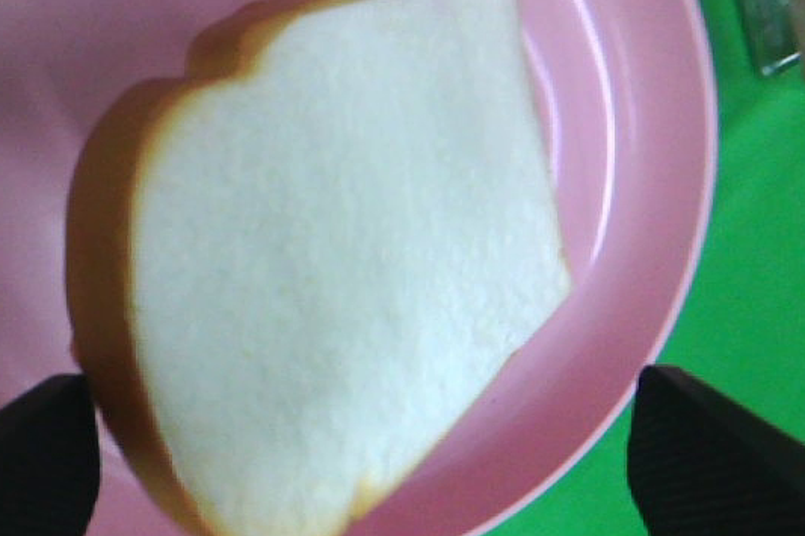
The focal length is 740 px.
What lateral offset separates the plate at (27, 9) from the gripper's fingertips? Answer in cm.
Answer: 6.6 centimeters left.
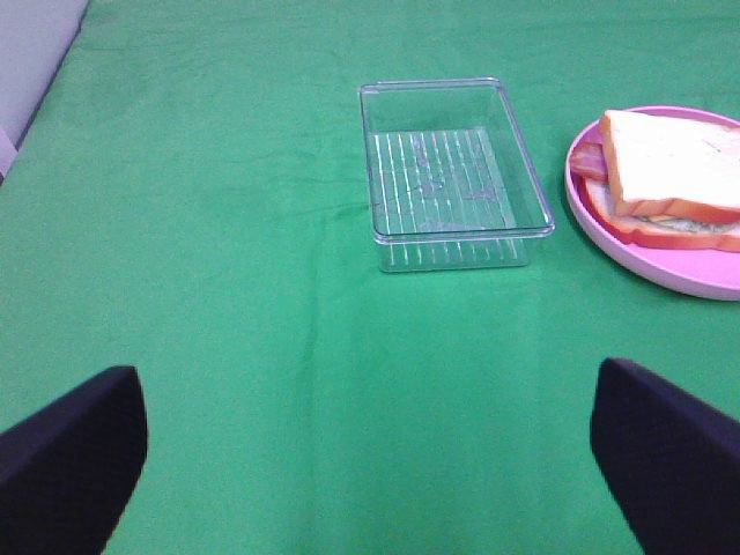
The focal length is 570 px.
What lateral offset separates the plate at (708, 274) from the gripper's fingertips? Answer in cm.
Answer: 26.6 centimeters right.
